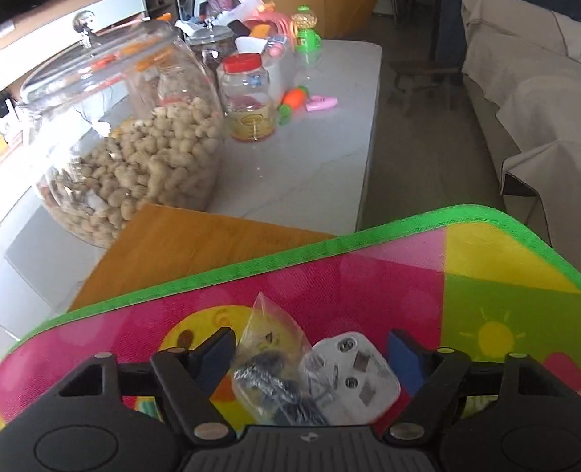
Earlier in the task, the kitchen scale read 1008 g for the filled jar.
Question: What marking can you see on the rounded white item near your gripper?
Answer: It has dark, petal-like or oval marks spread over its white surface.

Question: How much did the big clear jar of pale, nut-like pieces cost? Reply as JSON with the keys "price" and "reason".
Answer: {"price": null, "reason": "I can't tell what the jar cost from a photo."}

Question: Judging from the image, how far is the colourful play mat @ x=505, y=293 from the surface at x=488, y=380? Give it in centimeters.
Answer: 13.1 cm

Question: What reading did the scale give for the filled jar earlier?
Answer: 1008 g

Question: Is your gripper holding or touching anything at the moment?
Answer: A clear, crinkly wrapped item with a white rounded part sits between my black fingers, and I seem to be touching or gripping it.

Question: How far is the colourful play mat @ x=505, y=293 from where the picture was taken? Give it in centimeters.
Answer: 17.5 cm

